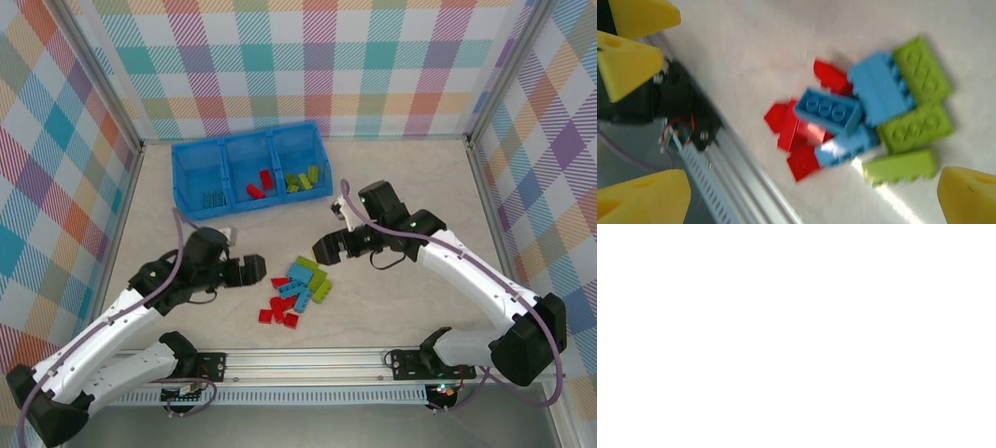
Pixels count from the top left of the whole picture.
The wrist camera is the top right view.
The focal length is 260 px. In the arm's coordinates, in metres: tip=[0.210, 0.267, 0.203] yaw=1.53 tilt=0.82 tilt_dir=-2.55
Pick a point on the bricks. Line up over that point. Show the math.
Bricks: at (865, 115)
Spot straight below the gripper: (919, 147)
Offset right in the image ≈ -0.044 m
Offset up in the image ≈ 0.030 m
Image right, in the arm's axes = (cos(yaw), sin(yaw)) = (cos(1.53), sin(1.53)) = (0.041, 0.999)
Image up, in the arm's axes = (-sin(yaw), cos(yaw)) = (-0.999, 0.041)
Move = offset right × image right + offset up × image up = -0.044 × (0.041, 0.999) + 0.030 × (-0.999, 0.041) = (-0.032, -0.043) m
Target = tip + move = (0.210, 0.267) + (-0.032, -0.043) = (0.178, 0.224) m
Length of the move = √((-0.032)² + (-0.043)²) = 0.054 m
Lined up before moving (within 0.02 m)? 0.054 ≥ 0.02, so no
